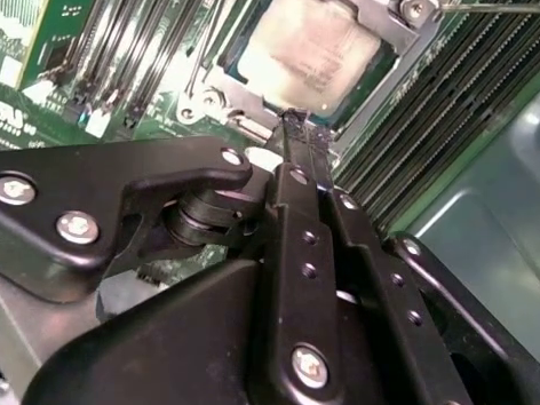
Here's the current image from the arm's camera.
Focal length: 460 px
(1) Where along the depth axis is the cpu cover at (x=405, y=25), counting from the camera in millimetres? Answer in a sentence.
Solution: The range from the camera to the cpu cover at (x=405, y=25) is 163 mm.
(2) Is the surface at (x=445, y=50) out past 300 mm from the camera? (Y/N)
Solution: N.
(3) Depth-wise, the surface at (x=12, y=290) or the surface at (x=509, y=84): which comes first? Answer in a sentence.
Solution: Looking at the surface at (x=12, y=290) and the surface at (x=509, y=84), the camera sits closer to the surface at (x=12, y=290).
